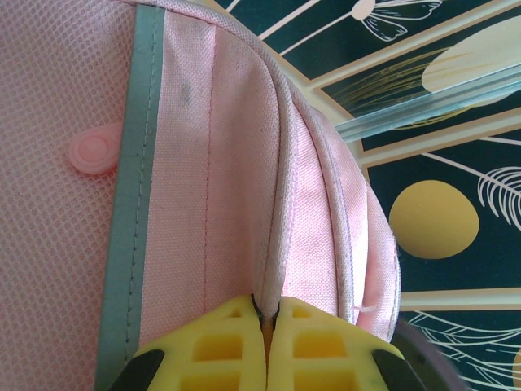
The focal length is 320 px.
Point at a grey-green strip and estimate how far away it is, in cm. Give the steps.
Location: (118, 340)
Opposite edges: (114, 197), (148, 201)
Size in pixels = √((148 - 114)² + (201 - 197)²) = 34 px
True size ≈ 1.0 cm
Depth = focal length · true size / size in pixels = 320 · 1.0 / 34 = 9.4 cm
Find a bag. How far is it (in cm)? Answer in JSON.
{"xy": [242, 195], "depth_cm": 11.0}
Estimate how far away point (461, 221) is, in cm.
68.8
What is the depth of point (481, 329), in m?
0.651
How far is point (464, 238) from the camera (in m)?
0.683
